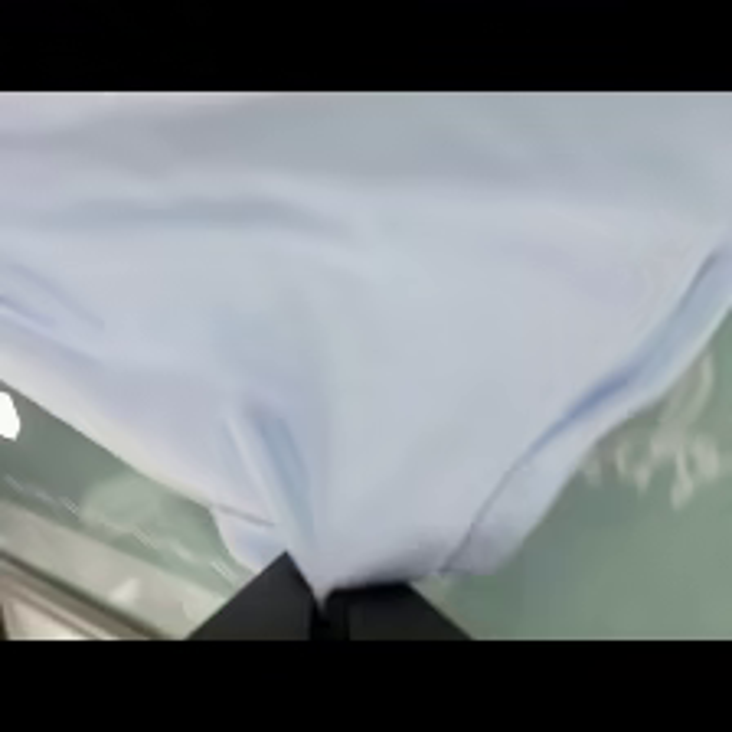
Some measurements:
Give me the direct distance from the surface at <429, 606> to the surface at <524, 599>.
(a) 0.656 meters (b) 0.417 meters (c) 0.265 meters (d) 0.169 meters
(d)
I'd like the distance from the camera to the surface at <524, 599>.
(a) 0.205 meters (b) 0.298 meters
(b)
Find the depth of the surface at <390, 609>.
(a) 0.275 meters (b) 0.143 meters (c) 0.527 meters
(b)
From the viewpoint of this shot, is the surface at <560, 586> under 0.4 meters away?
(a) No (b) Yes
(b)
From the camera, how far is the surface at <599, 583>?
(a) 0.276 meters (b) 0.141 meters (c) 0.072 meters (d) 0.541 meters
(a)
I'd like to know which is nearer the camera: the surface at <429, 606> or the surface at <697, 540>.
(a) the surface at <697, 540> (b) the surface at <429, 606>
(b)
I'd like the distance from the camera to the surface at <599, 524>.
(a) 0.267 meters (b) 0.526 meters (c) 1.035 meters (d) 0.136 meters
(a)
